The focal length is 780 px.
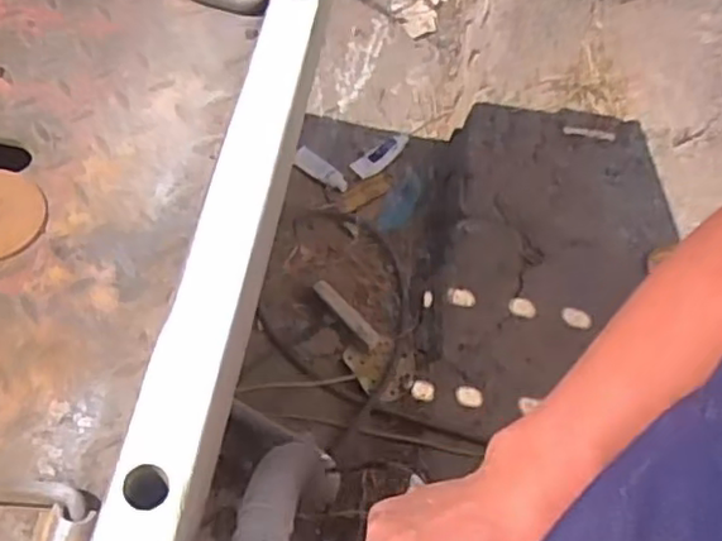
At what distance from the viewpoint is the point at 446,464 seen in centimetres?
145.4

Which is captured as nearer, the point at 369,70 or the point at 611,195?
the point at 611,195

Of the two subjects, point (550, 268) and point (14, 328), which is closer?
point (14, 328)

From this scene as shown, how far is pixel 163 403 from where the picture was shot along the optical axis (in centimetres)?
39.1

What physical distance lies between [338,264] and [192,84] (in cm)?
106.7

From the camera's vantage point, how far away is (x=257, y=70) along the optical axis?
556 millimetres

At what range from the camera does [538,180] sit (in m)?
1.628

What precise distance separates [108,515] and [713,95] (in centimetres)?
166.2

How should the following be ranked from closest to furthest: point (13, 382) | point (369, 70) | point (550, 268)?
point (13, 382), point (550, 268), point (369, 70)

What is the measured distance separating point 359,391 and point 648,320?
107.4 centimetres

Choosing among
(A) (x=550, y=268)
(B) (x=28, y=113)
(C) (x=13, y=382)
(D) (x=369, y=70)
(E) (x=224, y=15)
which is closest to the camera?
(C) (x=13, y=382)

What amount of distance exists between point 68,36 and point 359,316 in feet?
3.454

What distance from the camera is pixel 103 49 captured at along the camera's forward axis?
1.969 ft

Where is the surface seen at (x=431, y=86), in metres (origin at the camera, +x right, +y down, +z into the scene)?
(0.162, -0.440, 1.927)

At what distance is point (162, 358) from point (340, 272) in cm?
123.7

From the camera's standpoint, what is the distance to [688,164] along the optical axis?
167.6 centimetres

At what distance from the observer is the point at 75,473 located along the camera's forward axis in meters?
0.407

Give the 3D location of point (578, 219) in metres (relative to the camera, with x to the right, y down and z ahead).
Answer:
(0.418, -0.100, 1.616)

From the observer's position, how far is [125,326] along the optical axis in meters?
0.465

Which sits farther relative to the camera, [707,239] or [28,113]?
[28,113]

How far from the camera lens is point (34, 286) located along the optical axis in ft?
1.535

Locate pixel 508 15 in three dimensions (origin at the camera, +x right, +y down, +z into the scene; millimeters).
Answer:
(302, -535, 1716)

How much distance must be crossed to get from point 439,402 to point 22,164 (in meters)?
1.107
